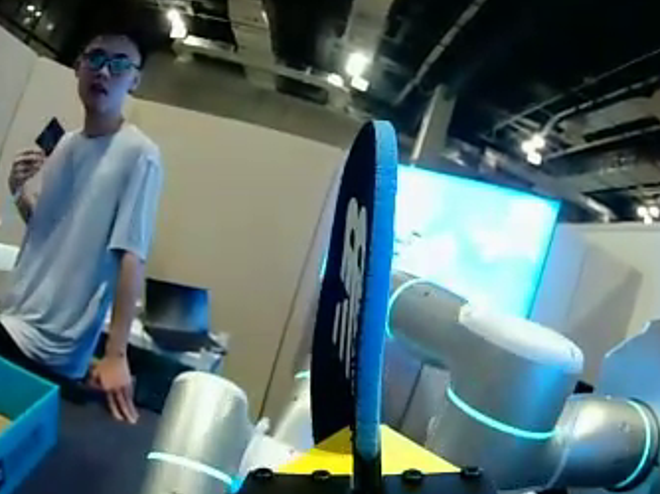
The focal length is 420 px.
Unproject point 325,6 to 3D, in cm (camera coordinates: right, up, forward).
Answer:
(-12.8, 310.1, 476.7)

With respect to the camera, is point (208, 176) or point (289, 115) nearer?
point (208, 176)

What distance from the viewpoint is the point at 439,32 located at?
14.970ft

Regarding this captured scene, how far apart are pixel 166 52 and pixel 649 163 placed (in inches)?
328.83

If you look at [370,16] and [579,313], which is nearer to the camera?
[579,313]

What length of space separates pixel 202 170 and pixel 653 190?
6834 millimetres

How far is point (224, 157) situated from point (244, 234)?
0.474 metres

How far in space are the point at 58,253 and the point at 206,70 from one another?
6799 mm

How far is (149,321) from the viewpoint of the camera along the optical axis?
1847mm

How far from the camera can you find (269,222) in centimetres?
236.7

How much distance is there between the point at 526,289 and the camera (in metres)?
1.643

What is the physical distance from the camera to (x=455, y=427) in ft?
1.179

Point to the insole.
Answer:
[358,281]

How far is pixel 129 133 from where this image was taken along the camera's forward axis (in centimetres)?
99.7

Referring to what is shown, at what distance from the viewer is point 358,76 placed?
6.127m

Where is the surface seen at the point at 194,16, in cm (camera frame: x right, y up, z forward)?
(-220.3, 363.1, 564.8)

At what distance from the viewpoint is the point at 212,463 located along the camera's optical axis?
1.241 ft

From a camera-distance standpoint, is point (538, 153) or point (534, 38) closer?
point (534, 38)
